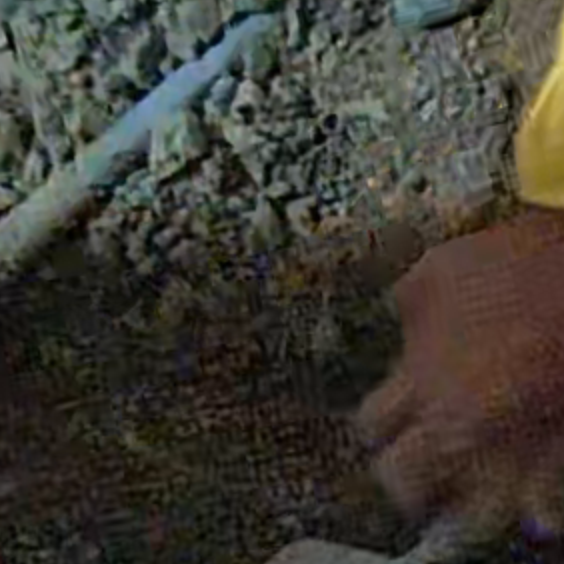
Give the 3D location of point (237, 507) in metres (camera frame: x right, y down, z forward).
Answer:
(-0.021, 0.106, 0.538)

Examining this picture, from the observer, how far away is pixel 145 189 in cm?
52.0

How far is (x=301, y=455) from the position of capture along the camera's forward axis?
538 millimetres

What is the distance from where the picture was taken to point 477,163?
1.712 ft

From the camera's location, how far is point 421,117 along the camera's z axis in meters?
0.527

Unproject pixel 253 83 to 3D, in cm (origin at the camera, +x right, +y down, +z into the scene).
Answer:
(-1.3, -9.1, 52.7)

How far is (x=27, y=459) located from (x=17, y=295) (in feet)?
0.249

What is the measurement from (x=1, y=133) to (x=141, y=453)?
161 mm

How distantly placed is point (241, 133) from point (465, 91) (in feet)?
0.344

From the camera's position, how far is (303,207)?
1.748 feet

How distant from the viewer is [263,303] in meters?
0.529

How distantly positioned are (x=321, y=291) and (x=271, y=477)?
0.301 ft

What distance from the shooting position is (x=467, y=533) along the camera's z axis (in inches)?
20.29

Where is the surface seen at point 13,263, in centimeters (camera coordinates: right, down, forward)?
(-11.8, -0.8, 51.2)

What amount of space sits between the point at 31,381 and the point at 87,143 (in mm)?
111

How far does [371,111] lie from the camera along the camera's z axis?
530 millimetres

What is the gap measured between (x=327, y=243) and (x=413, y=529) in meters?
0.137

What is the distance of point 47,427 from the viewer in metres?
0.531
